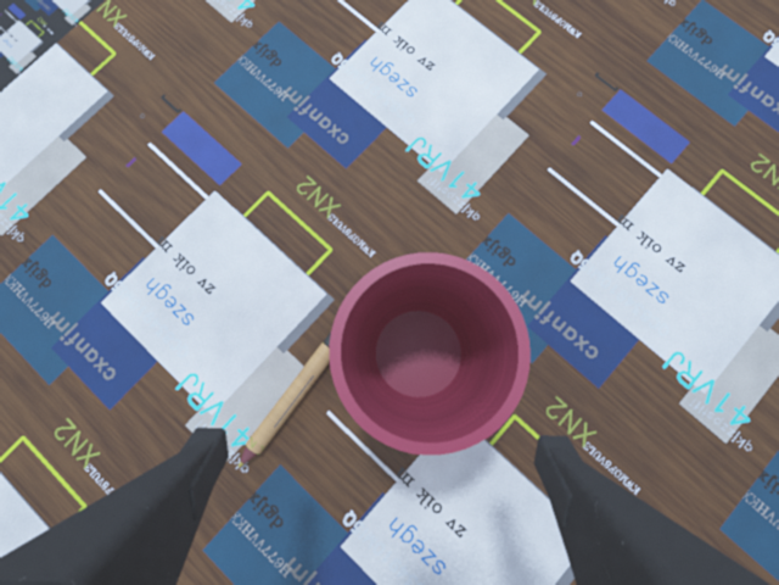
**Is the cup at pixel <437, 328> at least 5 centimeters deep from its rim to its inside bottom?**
yes

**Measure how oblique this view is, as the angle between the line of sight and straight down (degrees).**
9

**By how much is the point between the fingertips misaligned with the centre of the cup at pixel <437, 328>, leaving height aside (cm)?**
3

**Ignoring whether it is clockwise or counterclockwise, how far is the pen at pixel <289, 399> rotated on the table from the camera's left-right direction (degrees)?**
53

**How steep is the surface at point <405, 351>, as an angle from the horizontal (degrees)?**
0

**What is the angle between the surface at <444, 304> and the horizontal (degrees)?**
79

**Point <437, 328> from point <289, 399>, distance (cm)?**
9

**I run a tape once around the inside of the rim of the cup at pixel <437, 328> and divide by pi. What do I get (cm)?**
6

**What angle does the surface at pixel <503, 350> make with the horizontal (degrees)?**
87

